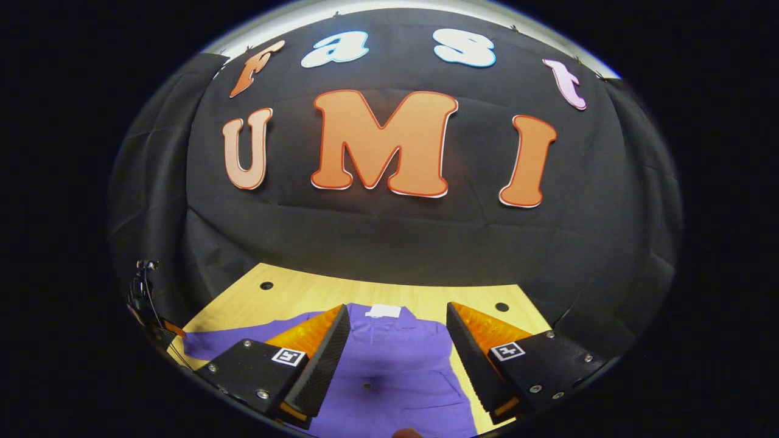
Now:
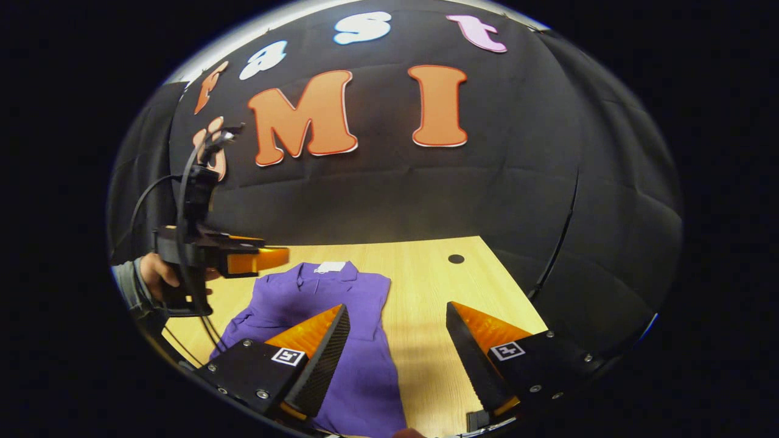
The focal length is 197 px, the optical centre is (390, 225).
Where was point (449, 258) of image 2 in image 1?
[496, 306]
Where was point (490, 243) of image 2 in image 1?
[527, 292]
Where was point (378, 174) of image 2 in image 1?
[456, 224]
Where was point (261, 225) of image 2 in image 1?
[299, 253]
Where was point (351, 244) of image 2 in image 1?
[397, 285]
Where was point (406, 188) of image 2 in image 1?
[476, 241]
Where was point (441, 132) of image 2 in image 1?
[524, 192]
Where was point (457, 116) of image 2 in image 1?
[540, 177]
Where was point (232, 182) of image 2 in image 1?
[270, 194]
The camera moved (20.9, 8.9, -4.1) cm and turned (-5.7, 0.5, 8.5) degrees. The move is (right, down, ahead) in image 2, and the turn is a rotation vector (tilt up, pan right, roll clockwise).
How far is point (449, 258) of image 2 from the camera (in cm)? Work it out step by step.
In image 1: (496, 306)
Lens distortion: too large to triangulate
Estimated depth ~ 61.4 cm
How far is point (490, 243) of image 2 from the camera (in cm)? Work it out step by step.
In image 1: (527, 292)
Lens distortion: too large to triangulate
Estimated depth ~ 72.4 cm
